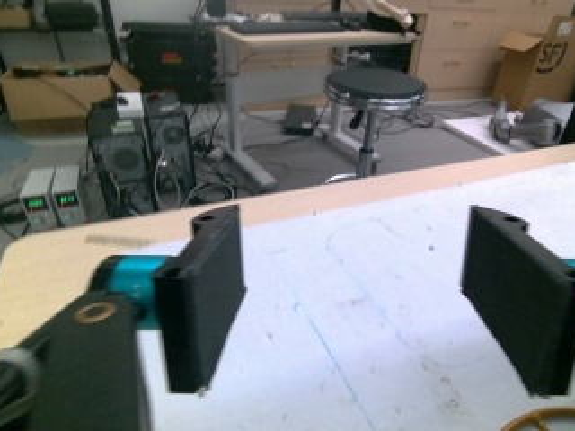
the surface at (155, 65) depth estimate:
2.48 m
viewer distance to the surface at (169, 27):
2.44 m
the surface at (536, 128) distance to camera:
2.01 m
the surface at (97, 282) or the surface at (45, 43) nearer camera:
the surface at (97, 282)
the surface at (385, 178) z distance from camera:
0.52 m
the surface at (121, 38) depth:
2.52 m
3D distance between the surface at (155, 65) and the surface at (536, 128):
2.26 m
